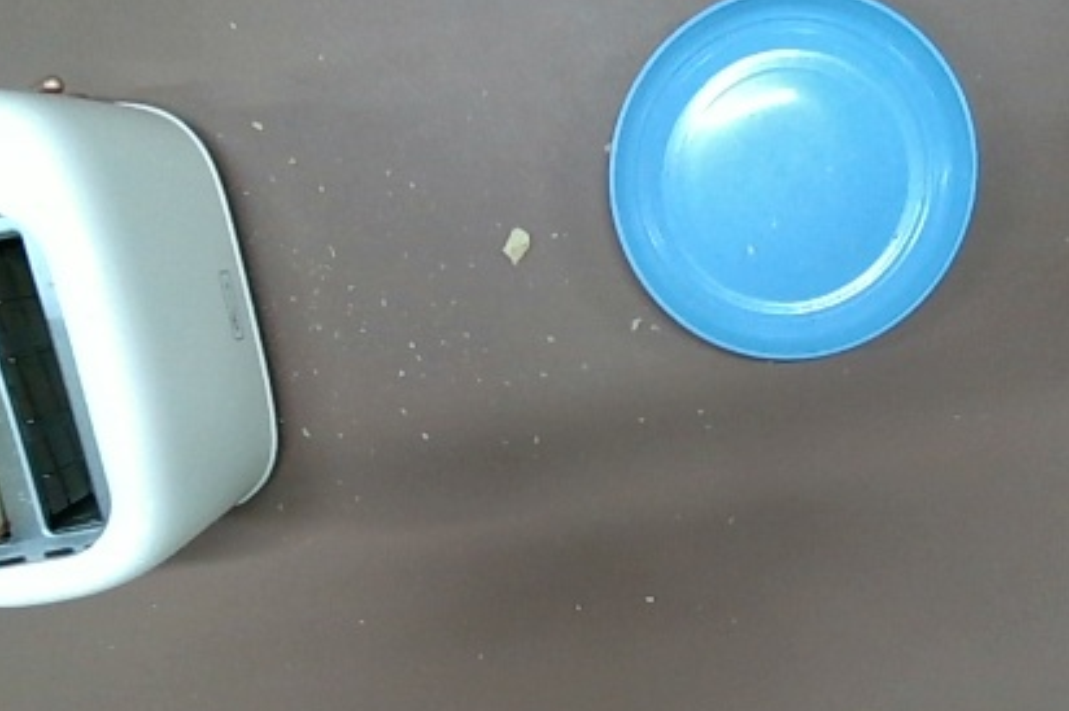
If the toaster gets towed away from the middle of the image, which side goes first, left or right? Answer: left
Which vertical edge of the frame is the closest one to the blue plate located at x=795, y=146, right or left? Answer: right
Which way should the camera pan to push the blue plate located at x=795, y=146 out of the frame as quickly as possible: left or right? Answer: left
